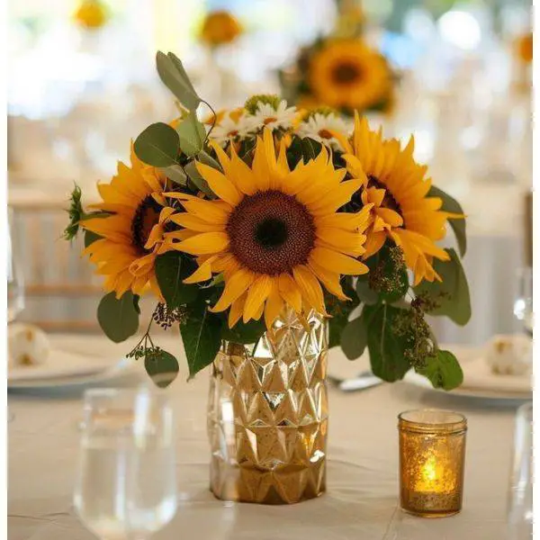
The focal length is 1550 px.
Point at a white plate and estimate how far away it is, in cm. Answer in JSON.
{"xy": [79, 379], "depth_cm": 142.8}
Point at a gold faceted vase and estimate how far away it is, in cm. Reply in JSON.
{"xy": [271, 414], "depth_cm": 109.9}
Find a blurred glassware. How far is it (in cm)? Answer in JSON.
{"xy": [521, 477], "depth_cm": 99.4}
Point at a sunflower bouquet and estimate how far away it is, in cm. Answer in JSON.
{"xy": [274, 236], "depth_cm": 104.7}
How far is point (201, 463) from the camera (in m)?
1.214
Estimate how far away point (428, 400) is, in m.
1.384
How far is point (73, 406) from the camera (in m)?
1.384
